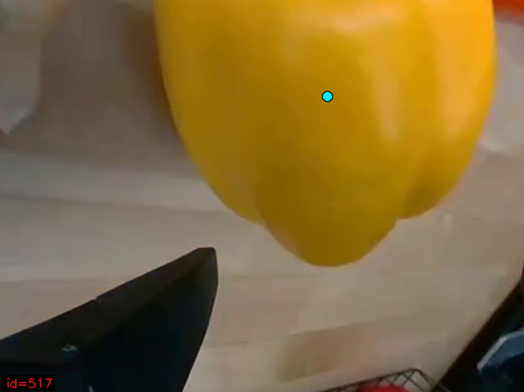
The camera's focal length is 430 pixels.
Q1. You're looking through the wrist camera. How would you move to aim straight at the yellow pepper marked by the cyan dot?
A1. Depth aside, aligning with the yellow pepper marked by the cyan dot needs a move of 8 mm left and 45 mm up.

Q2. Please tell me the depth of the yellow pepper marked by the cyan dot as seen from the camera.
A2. From the viewpoint of this photo, the yellow pepper marked by the cyan dot is 78 mm away.

